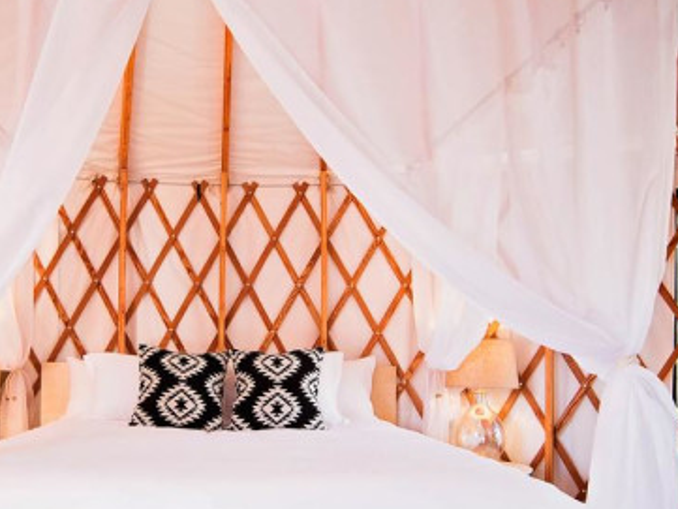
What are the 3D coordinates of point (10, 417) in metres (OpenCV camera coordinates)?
(-1.66, 0.82, 3.22)

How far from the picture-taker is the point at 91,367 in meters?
3.23

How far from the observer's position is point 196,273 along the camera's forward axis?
3943 millimetres

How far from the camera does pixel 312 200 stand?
4.16m

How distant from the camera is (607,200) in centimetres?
179

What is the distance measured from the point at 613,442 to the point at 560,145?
711mm

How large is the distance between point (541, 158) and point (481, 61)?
0.29 m

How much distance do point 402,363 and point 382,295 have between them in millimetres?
408

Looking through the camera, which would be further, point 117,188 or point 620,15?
point 117,188

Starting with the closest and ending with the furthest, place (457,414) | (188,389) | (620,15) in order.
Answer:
(620,15), (188,389), (457,414)

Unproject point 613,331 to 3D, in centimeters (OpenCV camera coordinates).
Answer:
(64, 19, 177)

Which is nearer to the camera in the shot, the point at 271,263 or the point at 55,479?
the point at 55,479

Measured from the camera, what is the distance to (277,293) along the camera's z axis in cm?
404

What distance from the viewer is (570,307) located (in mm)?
1784

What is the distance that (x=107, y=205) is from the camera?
12.6 feet

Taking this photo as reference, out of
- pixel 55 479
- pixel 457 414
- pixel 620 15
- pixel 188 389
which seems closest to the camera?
pixel 55 479

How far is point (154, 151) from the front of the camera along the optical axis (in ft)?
12.6

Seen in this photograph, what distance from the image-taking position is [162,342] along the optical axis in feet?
12.6

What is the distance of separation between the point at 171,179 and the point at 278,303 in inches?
37.5

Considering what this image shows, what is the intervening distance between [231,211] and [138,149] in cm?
64

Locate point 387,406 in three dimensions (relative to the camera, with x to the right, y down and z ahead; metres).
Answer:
(0.25, 0.82, 3.75)

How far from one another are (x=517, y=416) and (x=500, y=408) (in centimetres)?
14

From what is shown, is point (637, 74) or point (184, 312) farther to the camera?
point (184, 312)
